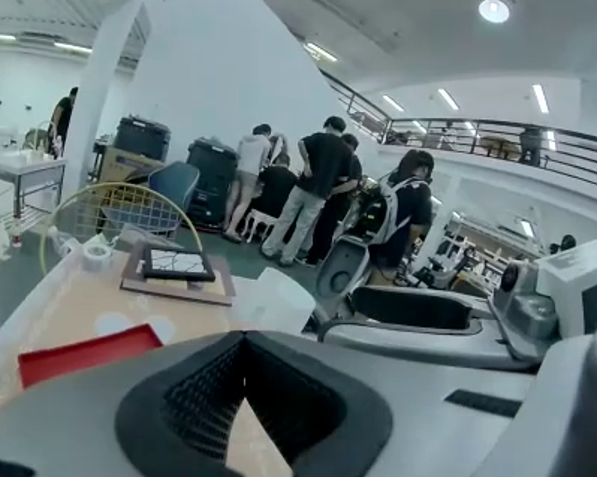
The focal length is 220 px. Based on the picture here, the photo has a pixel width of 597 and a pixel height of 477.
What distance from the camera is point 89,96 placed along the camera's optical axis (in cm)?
125.4

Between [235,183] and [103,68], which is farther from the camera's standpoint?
[235,183]

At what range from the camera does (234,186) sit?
8.583 ft

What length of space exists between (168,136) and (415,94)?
223.68 inches

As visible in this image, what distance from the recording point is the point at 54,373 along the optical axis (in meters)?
0.149

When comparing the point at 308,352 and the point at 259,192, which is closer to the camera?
the point at 308,352

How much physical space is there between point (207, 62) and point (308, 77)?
4.931 ft

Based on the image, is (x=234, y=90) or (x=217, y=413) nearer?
(x=217, y=413)

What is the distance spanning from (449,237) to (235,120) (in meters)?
4.554

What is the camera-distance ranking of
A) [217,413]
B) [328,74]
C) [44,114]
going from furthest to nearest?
[328,74], [44,114], [217,413]

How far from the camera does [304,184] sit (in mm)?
2518

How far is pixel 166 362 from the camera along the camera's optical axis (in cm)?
6.9

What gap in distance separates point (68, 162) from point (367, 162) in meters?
5.768

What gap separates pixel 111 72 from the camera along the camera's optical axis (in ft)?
4.257

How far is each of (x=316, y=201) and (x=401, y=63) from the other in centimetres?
450.5

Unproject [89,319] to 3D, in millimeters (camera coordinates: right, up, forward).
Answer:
(-314, -137, 247)

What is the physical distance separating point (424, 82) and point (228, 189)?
5.181m

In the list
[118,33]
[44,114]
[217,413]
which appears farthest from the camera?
[44,114]

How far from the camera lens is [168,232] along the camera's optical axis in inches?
47.11

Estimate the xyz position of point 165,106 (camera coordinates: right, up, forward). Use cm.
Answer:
(-154.3, 161.3, 214.0)

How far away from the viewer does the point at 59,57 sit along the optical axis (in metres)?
1.783

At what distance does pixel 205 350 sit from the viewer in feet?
0.272

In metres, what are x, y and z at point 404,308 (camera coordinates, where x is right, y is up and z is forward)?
(0.090, -0.058, 0.187)
